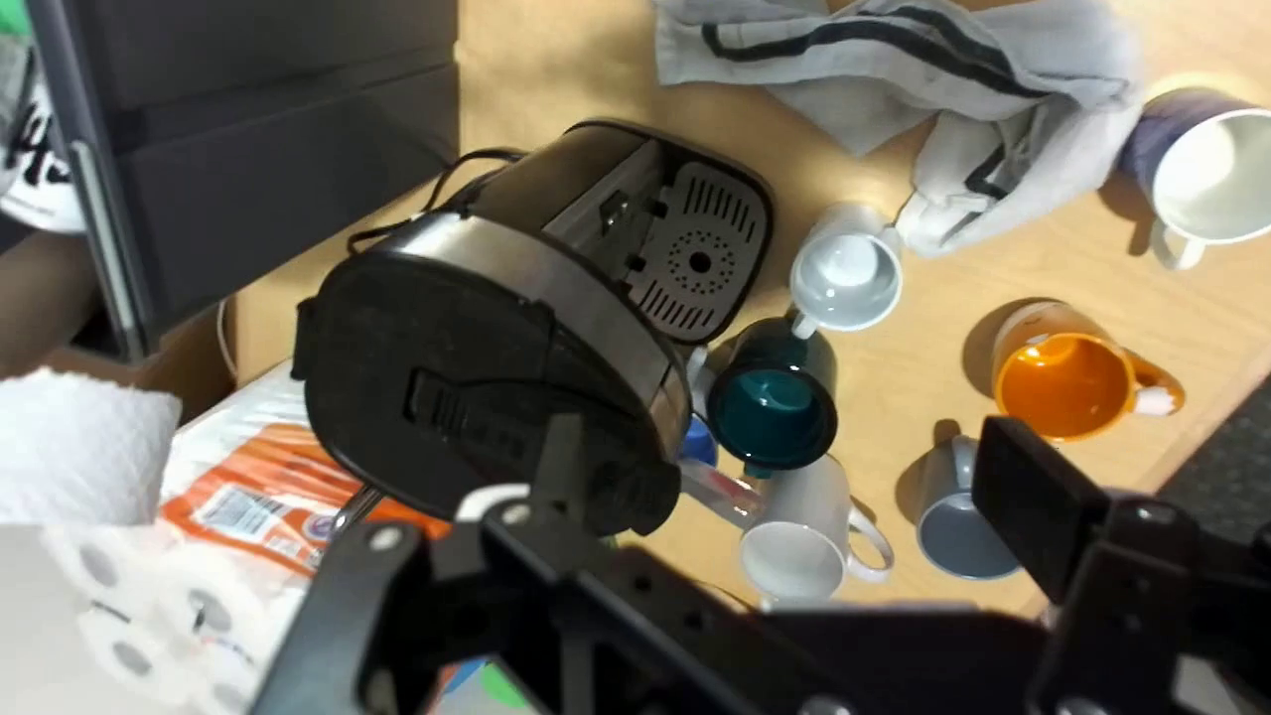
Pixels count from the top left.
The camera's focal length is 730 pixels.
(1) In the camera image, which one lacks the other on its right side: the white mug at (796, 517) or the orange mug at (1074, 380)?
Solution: The orange mug
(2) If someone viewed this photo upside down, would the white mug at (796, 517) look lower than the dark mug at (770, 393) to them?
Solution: No
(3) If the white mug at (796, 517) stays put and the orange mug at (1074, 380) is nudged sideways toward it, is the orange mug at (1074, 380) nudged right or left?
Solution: Left
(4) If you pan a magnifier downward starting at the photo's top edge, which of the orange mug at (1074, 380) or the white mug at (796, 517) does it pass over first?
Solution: The orange mug
